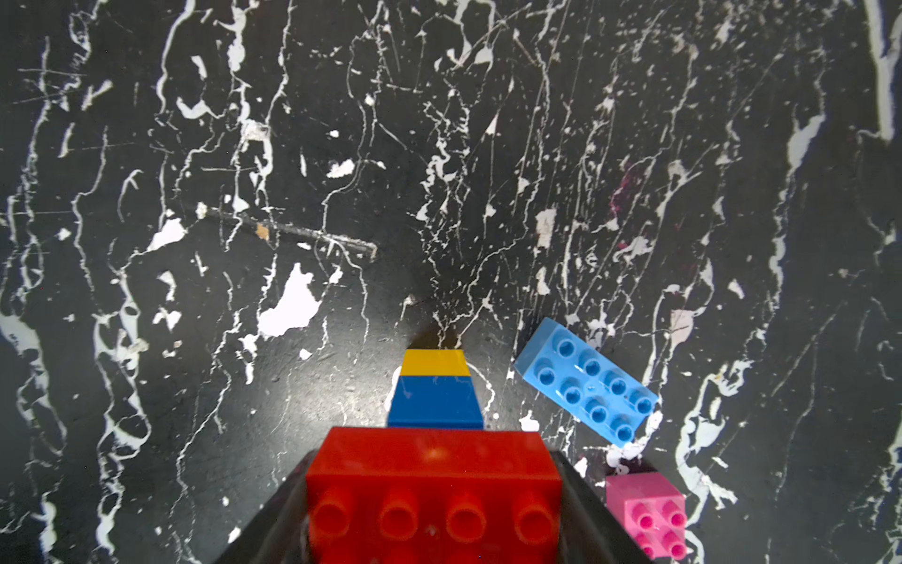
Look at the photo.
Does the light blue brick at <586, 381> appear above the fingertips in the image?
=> Yes.
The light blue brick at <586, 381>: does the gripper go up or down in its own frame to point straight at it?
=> The gripper should go down.
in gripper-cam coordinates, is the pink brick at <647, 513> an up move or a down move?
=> Down, in the camera frame.
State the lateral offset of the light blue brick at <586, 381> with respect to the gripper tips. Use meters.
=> My estimate is 0.073 m to the right.
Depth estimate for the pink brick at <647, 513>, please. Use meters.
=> Maybe 0.162 m.
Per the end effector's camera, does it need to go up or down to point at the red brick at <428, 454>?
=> Up, in its own frame.
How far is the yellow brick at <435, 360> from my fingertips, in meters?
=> roughly 0.065 m
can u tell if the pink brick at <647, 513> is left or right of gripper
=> I'd say right.
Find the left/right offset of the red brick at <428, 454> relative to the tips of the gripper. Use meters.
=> It comes to 0.003 m to the left.
